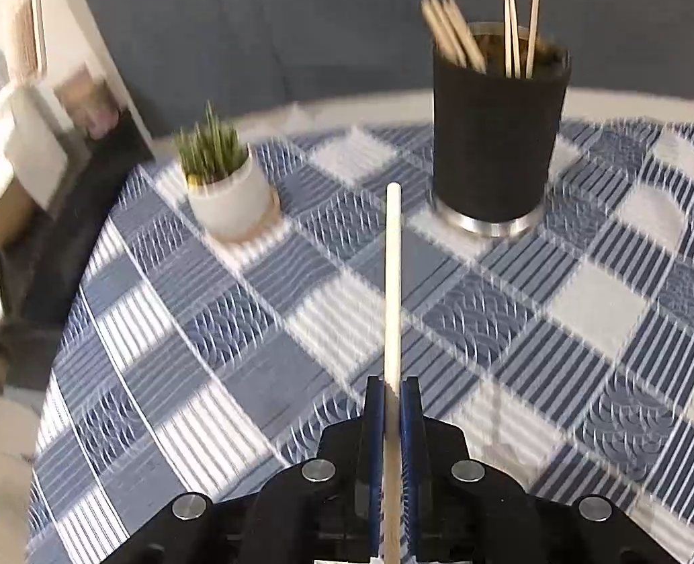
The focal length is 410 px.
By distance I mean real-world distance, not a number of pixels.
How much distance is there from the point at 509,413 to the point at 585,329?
9.7cm

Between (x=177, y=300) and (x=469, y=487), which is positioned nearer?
(x=469, y=487)

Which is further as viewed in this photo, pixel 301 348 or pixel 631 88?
pixel 631 88

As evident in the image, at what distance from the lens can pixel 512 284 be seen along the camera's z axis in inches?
12.73

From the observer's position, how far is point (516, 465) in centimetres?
24.3

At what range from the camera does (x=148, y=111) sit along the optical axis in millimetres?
523

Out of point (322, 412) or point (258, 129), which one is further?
point (258, 129)

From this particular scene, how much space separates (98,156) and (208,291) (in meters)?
0.285

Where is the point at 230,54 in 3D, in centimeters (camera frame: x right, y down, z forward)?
(-15.5, -28.7, 45.5)

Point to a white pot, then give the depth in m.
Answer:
(229, 187), 0.343 m

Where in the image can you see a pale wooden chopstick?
(392, 288)

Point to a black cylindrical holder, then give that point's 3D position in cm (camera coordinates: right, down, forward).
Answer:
(494, 146), at (10.7, -10.0, 27.8)

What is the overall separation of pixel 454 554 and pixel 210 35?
1.802ft

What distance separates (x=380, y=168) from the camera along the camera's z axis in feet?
1.398

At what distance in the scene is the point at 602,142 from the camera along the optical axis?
40.7 cm

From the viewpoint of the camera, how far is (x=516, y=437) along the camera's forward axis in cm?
25.4

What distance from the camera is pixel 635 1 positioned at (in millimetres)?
330

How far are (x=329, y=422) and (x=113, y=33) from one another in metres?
0.541

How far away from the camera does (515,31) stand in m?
0.272

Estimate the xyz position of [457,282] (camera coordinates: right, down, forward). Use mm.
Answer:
(91, 0, 333)
